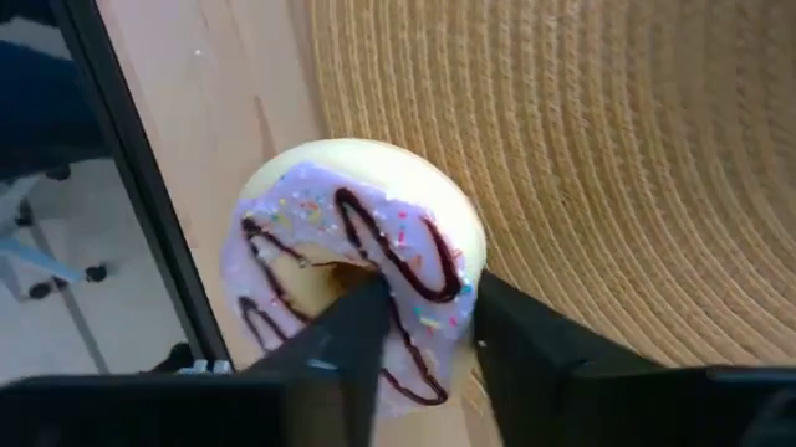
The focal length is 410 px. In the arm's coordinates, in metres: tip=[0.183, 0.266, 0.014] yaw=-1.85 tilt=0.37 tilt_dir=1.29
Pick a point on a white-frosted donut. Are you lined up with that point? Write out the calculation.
White-frosted donut: at (355, 248)
Spot straight below the gripper: (435, 293)
Offset right in the image ≈ -0.013 m
Offset up in the image ≈ 0.018 m
Image right, in the arm's axes = (cos(yaw), sin(yaw)) = (cos(-1.85), sin(-1.85)) = (-0.276, -0.961)
Image up, in the arm's axes = (-sin(yaw), cos(yaw)) = (0.961, -0.276)
Move = offset right · image right + offset up · image up = -0.013 · (-0.276, -0.961) + 0.018 · (0.961, -0.276) = (0.021, 0.008) m
Target = tip + move = (0.183, 0.266) + (0.021, 0.008) = (0.204, 0.274) m
Distance to move = √(0.021² + 0.008²) = 0.022 m
Lined up (within 0.02 m)? 0.022 ≥ 0.02, so no
